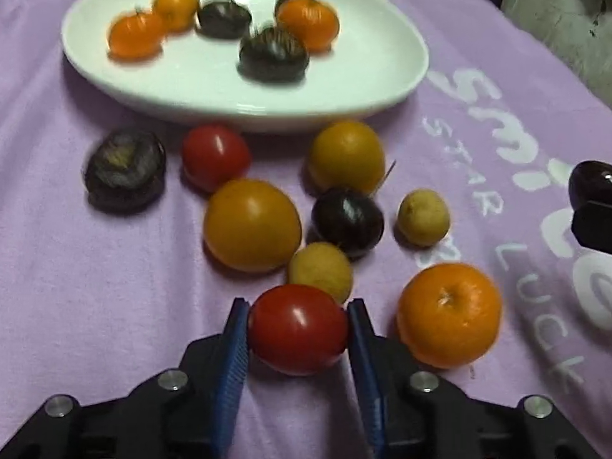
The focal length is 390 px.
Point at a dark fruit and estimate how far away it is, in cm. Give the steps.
Position in the image: (346, 218)
Edges: (318, 199), (379, 240)
Apparent span = sqrt((379 - 318)**2 + (240 - 199)**2) = 73 px
Actual span ~ 3.0 cm
Depth = focal length * actual span / apparent span = 390 * 3.0 / 73 = 16.0 cm
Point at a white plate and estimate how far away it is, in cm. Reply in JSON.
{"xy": [378, 60], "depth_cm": 26.4}
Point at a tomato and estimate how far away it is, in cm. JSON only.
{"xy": [298, 328], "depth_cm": 10.4}
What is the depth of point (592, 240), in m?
0.115
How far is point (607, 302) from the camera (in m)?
0.169
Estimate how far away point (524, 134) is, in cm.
26.0
